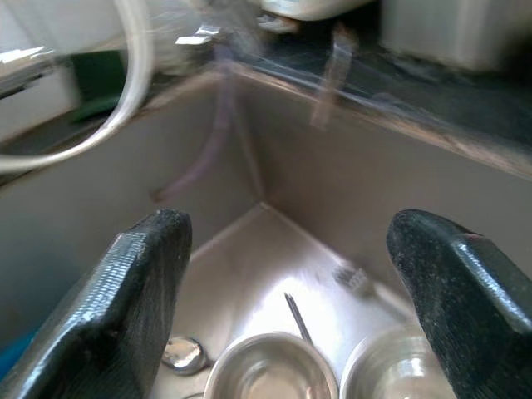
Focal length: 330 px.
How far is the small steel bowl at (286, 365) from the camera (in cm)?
32.1
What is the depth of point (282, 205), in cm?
47.5
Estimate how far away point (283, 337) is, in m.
0.339
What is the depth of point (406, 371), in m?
0.312
